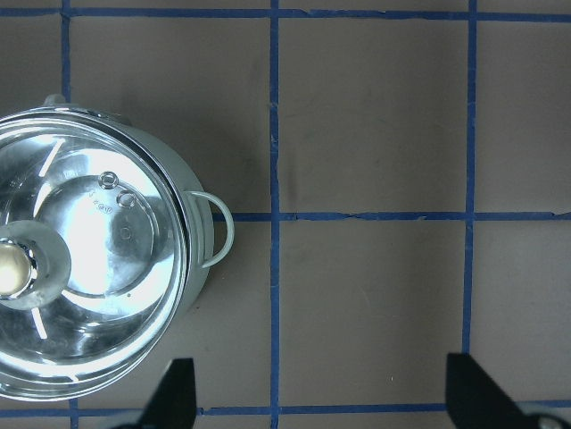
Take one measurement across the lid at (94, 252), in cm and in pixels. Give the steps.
Real span: about 23.9 cm
Edges: (94, 119), (94, 389)
Span in the image = 389 - 119 = 270 px
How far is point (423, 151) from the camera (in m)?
0.499
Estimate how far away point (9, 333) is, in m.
0.391
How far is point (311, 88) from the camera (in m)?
0.491
